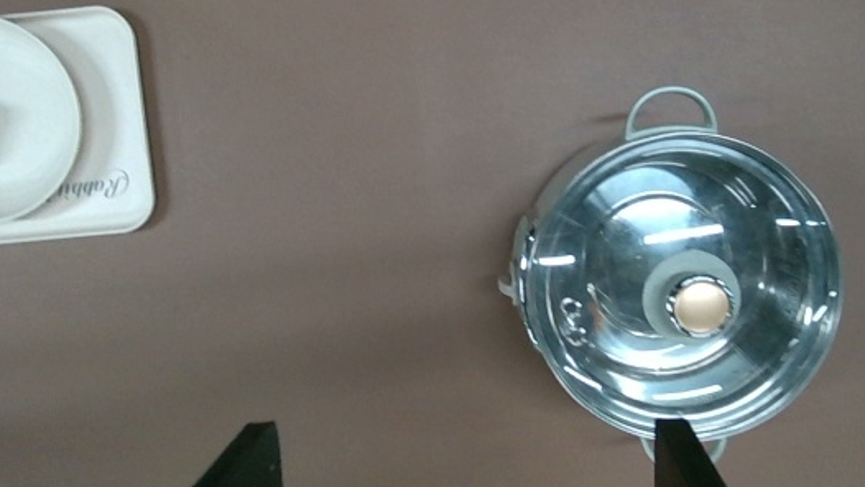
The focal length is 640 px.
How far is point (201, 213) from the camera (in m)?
0.628
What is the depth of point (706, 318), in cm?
44.3
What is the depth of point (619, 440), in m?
0.630
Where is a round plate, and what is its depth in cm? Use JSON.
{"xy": [30, 101], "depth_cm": 62.1}
